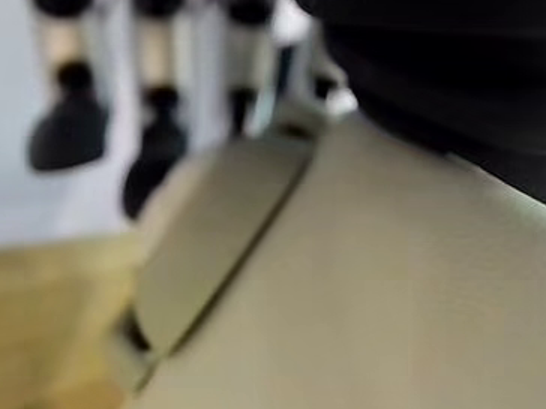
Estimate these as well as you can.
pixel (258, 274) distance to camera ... 0.07 m
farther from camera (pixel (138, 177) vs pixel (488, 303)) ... pixel (138, 177)
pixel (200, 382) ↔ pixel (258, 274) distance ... 0.02 m
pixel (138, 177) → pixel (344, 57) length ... 0.08 m
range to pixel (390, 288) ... 0.07 m
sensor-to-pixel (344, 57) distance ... 0.07 m
